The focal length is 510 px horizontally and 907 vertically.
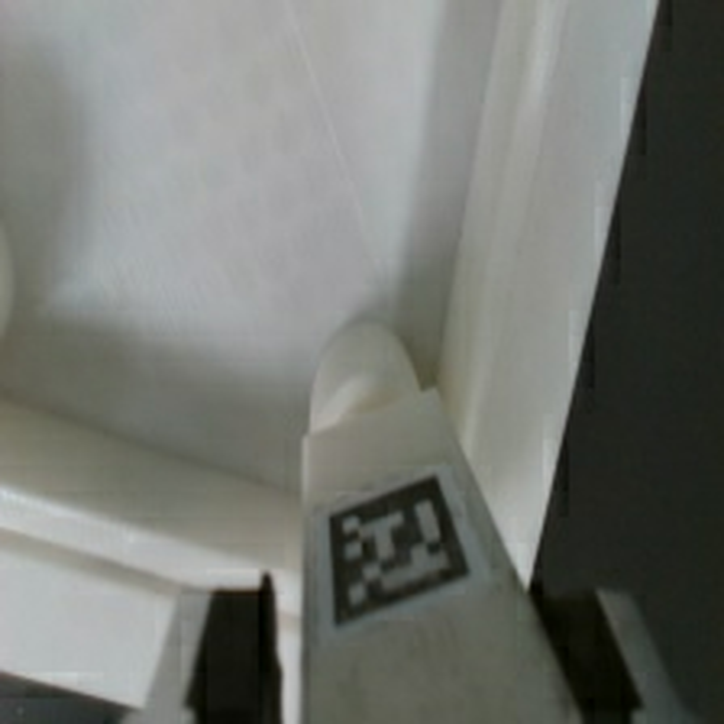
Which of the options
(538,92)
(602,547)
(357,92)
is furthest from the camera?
(602,547)

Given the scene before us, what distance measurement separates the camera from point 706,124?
0.486ft

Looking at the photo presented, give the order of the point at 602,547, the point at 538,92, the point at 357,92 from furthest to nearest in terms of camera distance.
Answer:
the point at 602,547 → the point at 357,92 → the point at 538,92

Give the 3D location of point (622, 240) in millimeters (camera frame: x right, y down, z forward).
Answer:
(75, -19, 152)

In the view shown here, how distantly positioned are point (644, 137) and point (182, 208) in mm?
130

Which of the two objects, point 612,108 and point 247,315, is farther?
point 247,315

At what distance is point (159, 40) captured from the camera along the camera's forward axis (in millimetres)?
130

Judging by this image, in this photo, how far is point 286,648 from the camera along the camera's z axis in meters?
0.133

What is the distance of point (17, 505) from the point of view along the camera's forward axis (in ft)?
0.409

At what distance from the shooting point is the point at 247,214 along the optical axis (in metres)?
0.140

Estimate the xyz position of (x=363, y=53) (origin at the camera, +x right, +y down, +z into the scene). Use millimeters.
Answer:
(-1, -45, 134)

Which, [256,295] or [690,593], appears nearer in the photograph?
[256,295]

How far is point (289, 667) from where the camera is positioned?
0.133 meters

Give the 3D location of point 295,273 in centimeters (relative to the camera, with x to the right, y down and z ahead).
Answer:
(-2.0, -1.3, 14.4)

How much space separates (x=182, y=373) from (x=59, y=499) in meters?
0.035

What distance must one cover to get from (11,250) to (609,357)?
6.75 inches

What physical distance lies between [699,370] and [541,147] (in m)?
0.085

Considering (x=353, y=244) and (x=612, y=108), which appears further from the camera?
(x=353, y=244)

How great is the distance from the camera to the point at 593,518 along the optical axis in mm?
168

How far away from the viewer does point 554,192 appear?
0.390 ft

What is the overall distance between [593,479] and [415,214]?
7.7 cm

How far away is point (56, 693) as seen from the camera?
163 millimetres
